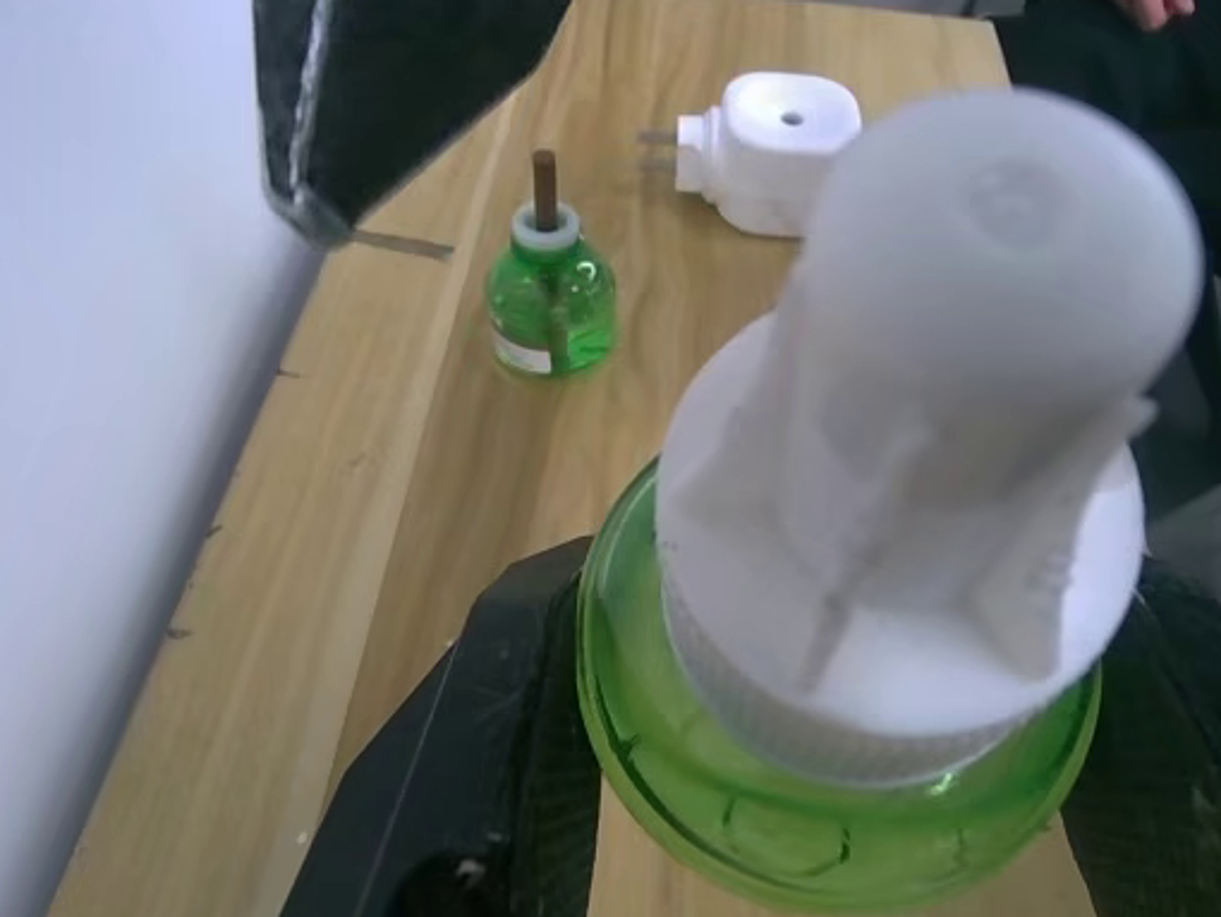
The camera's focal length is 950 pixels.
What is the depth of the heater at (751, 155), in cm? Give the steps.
Real span ≈ 6.1 cm
Edge pixels: (721, 211), (796, 75)
Span in the image = sqrt((796 - 721)^2 + (211 - 75)^2) = 155 px
Distance from the camera = focal length * real span / span in the image = 950 * 6.1 / 155 = 37.4 cm
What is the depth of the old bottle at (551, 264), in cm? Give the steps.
Real span ≈ 7.3 cm
Edge pixels: (551, 152), (551, 374)
Span in the image = 374 - 152 = 222 px
Distance from the camera = focal length * real span / span in the image = 950 * 7.3 / 222 = 31.2 cm
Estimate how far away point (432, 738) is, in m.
0.064
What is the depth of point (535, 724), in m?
0.064
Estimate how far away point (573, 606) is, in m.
0.075
